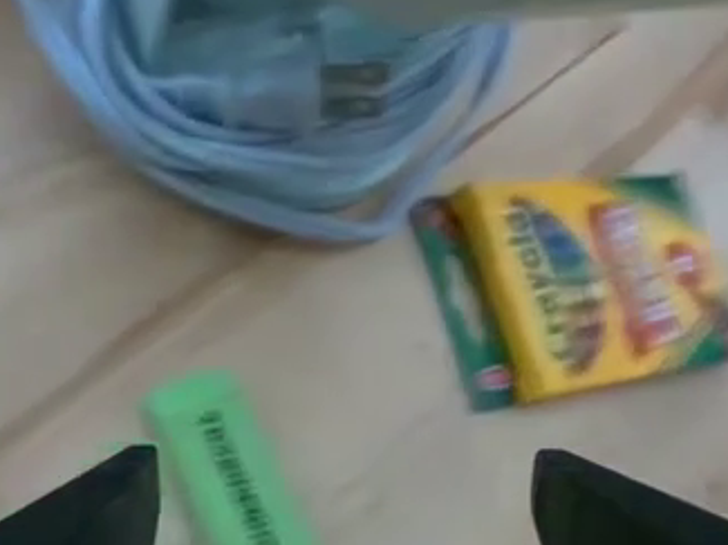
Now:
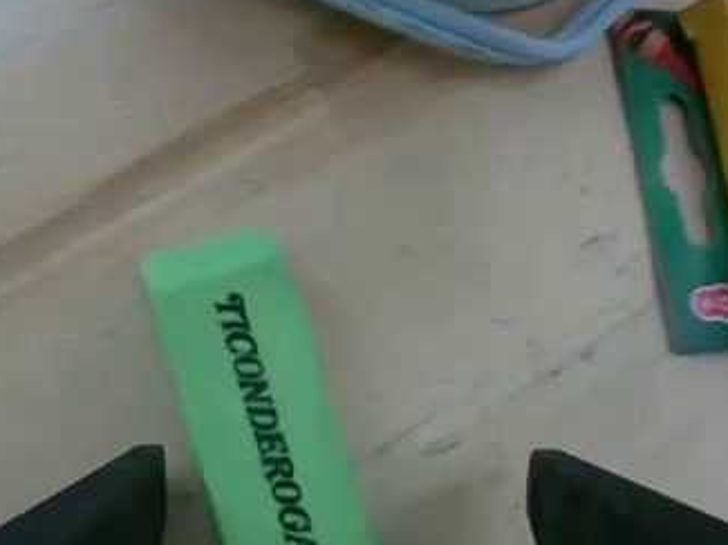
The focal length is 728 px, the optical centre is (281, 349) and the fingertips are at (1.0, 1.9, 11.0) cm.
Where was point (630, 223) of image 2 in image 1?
[437, 334]
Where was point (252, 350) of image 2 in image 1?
[227, 446]
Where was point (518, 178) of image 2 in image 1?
[366, 315]
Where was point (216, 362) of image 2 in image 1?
[205, 455]
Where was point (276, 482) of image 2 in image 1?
[253, 525]
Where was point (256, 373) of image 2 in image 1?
[232, 459]
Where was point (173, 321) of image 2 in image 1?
[177, 434]
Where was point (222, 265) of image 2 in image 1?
[201, 396]
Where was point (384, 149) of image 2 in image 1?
[282, 307]
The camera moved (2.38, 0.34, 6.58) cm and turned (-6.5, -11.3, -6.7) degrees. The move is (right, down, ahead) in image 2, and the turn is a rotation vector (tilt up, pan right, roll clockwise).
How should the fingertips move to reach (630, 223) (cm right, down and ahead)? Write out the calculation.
In image 1: (437, 334)
Lens distortion: small
With the camera's turn undone = (437, 334) rotated by (6.5, 11.3, 6.7) degrees = (603, 276)
Disparity in y = 276 - 223 = 53 px
Pixels from centre = 276 - 349 = -73 px
Depth = (focal length * move down - pixels from centre * move ahead) / disparity = (728 * 0.34 - (-73) * 6.58) / 53 = (247.52 - (-480.34)) / 53 = 727.86 / 53 = 13.7 cm
Right of the camera = (x - centre x) * depth / focal length = (630 - 281) * 13.7 / 728 = 6.6 cm
Down from the camera = (y - centre y) * depth / focal length = (223 - 349) * 13.7 / 728 = -2.4 cm
From the fingertips = (right, down, depth) - fingertips = (6.6, -2.4, 13.7) - (1.0, 1.9, 11.0) = (5.6, -4.3, 2.7) cm
Is that point where the fingertips would close? no
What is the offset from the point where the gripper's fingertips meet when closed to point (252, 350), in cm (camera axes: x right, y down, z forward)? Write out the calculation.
In image 1: (227, 446)
Lens distortion: small
With the camera's turn undone = (227, 446) rotated by (6.5, 11.3, 6.7) degrees = (365, 364)
Disparity in x = 365 - 252 = 113 px
Pixels from centre = 365 - 281 = 84 px
Depth = (focal length * move right - pixels from centre * move ahead) / disparity = (728 * 2.38 - 84 * 6.58) / 113 = (1732.64 - 552.72) / 113 = 1179.92 / 113 = 10.4 cm
Right of the camera = (x - centre x) * depth / focal length = (252 - 281) * 10.4 / 728 = -0.4 cm
Down from the camera = (y - centre y) * depth / focal length = (350 - 349) * 10.4 / 728 = 0.0 cm
From the fingertips = (right, down, depth) - fingertips = (-0.4, 0.0, 10.4) - (1.0, 1.9, 11.0) = (-1.4, -1.9, -0.6) cm
Is that point where the fingertips would close? no
